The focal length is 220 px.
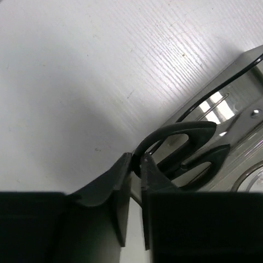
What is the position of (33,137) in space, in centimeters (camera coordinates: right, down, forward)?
(-9.9, 0.6, 22.1)

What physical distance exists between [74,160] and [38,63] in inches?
3.92

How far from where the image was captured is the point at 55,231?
0.041 meters

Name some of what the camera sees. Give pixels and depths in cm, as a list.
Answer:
- black-handled scissors (192,149): 15.3 cm

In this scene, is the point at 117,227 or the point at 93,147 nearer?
the point at 117,227

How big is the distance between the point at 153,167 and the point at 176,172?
0.174 feet

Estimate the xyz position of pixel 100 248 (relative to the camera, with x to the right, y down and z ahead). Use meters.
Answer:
(-0.010, 0.037, 0.068)

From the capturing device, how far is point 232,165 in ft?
0.720

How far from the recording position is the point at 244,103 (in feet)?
0.680

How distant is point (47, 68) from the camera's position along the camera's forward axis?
0.682 ft

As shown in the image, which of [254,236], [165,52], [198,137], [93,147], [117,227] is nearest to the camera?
[254,236]

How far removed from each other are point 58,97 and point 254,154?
0.207m

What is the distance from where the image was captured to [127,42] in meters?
0.200

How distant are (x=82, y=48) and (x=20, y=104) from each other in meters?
0.082

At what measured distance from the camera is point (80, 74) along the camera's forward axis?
208 mm

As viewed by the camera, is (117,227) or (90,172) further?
(90,172)

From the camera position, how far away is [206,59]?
20.0 centimetres

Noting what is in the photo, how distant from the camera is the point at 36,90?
0.212m
